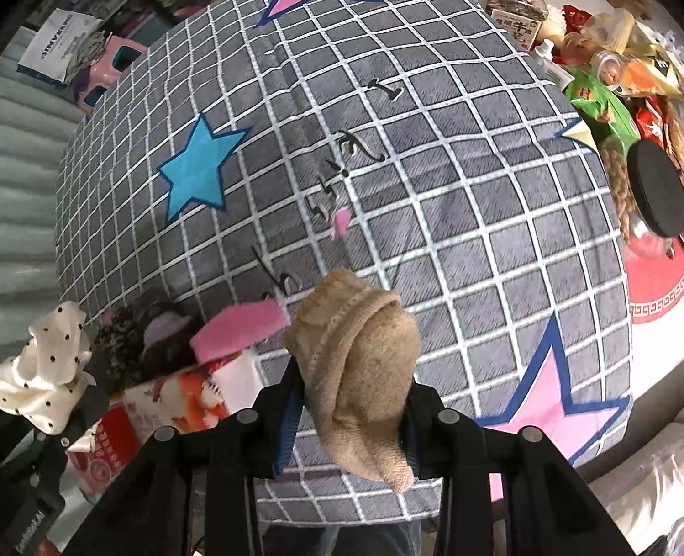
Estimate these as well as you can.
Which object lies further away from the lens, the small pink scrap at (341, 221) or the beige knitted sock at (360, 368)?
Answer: the small pink scrap
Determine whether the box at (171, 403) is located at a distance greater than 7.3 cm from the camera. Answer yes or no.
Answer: yes
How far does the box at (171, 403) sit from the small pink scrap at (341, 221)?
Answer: 20.3 cm
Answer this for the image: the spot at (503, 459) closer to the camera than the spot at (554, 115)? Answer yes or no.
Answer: yes
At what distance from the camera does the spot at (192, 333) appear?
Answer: 22.5 cm
